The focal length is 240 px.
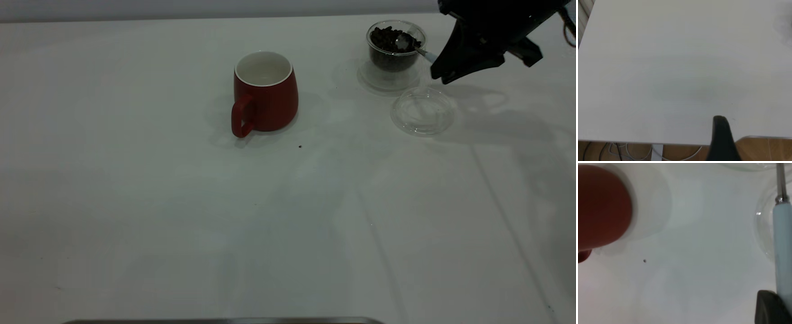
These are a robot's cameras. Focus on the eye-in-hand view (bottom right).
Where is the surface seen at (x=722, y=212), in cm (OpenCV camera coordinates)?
(3.7, -3.0, 22.9)

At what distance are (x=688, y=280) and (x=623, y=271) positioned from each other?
101 mm

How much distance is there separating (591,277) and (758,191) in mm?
277

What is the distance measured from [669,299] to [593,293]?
14.7cm

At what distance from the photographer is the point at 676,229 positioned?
0.26 meters

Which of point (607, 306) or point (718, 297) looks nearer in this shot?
point (718, 297)

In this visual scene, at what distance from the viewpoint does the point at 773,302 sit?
0.11m

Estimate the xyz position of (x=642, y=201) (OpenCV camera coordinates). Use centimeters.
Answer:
(-4.9, -4.9, 27.7)

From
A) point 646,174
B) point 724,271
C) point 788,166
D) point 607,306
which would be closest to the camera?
point 788,166

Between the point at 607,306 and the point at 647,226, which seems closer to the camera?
the point at 647,226

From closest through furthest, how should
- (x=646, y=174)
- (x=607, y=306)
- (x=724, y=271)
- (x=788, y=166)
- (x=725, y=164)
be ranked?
1. (x=788, y=166)
2. (x=725, y=164)
3. (x=724, y=271)
4. (x=646, y=174)
5. (x=607, y=306)

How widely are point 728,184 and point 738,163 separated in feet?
0.07

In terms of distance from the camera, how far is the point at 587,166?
26.3 centimetres

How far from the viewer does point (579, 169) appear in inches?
9.84

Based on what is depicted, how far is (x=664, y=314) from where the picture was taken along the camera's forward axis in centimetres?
30.5

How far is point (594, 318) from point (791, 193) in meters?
0.34

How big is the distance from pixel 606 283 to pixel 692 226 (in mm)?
175

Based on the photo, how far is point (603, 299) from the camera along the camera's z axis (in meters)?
0.36

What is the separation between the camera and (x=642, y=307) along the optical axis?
323mm

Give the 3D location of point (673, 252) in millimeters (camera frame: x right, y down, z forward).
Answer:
(-13, 10, 272)

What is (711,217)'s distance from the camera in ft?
0.78

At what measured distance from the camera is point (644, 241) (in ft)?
0.95

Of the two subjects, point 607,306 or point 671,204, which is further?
point 607,306
